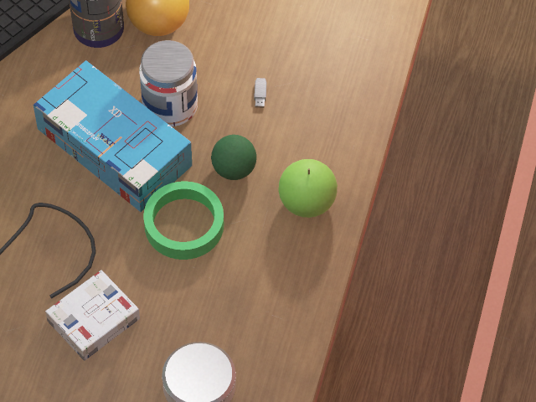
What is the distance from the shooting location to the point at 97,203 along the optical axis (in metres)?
2.199

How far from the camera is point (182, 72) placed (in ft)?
7.158

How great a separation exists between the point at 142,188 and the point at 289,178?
179 mm

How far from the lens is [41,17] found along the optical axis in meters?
2.332

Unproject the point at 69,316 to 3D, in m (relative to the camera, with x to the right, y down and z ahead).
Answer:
(-0.234, 0.137, 2.086)

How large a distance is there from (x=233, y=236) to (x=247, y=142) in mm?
118

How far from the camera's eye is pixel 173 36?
7.660 ft

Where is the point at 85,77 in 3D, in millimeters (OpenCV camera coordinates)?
(-230, -156, 2230)

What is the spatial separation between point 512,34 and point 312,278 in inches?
44.39

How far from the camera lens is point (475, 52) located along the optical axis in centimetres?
311.4

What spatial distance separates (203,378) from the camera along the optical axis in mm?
2037

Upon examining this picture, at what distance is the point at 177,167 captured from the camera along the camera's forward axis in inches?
86.40

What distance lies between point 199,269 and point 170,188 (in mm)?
109

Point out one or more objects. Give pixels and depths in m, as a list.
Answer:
- ball (234,157): 2.174 m
- can (198,374): 2.039 m

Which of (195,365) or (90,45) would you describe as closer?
(195,365)

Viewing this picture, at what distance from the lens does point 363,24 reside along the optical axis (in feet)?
7.703
